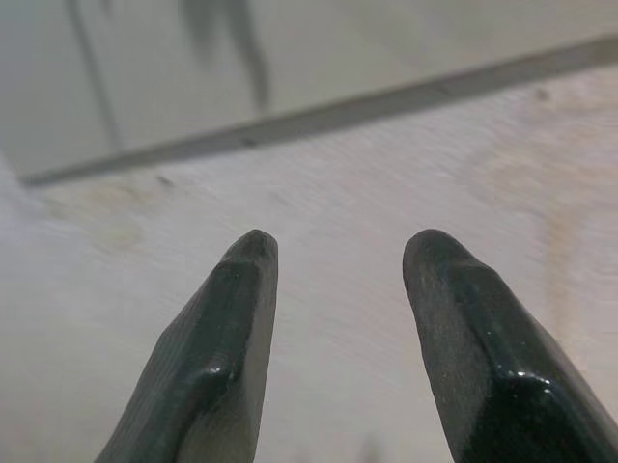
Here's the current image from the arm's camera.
Distance from camera to point 597,144 minus distance to point 182,344: what is it? Round it. 8 centimeters.
How far from the camera would you say point 417,23 is? Round it. 13 centimeters.
What depth does the camera see point 96,191 at? Round it. 21 centimeters.
Camera distance of point 514,27? Round it. 13 centimeters.
What's the range from the camera to point 432,185? Round it. 16 centimeters.
I want to know how far point 429,295 is from the camera. Round it. 8 centimeters.
